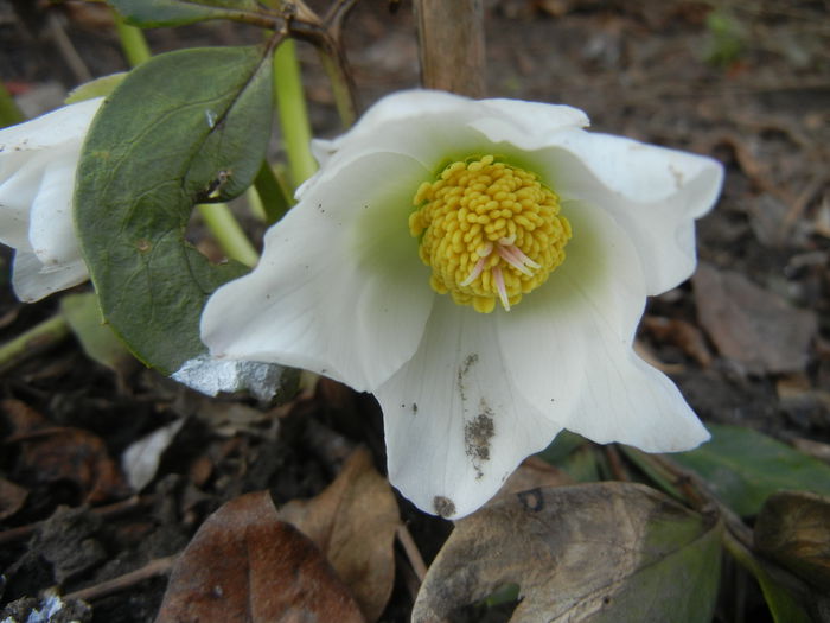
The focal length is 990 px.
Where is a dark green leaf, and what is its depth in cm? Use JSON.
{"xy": [160, 189], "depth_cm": 13.7}
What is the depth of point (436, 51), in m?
0.160
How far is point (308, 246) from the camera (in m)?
0.130
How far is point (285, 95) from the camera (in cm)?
18.9
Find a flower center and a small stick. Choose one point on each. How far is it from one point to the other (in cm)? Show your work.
Flower center: pixel (487, 233), depth ≈ 13.8 cm
Small stick: pixel (126, 579), depth ≈ 14.6 cm
Offset across the image ≈ 7.3 cm
Depth offset = 14.6 − 13.8 = 0.8 cm
Total distance = √(offset across the image² + depth offset²) = √(7.3² + 0.8²) = 7.3 cm
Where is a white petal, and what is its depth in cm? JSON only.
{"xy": [448, 128], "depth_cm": 13.3}
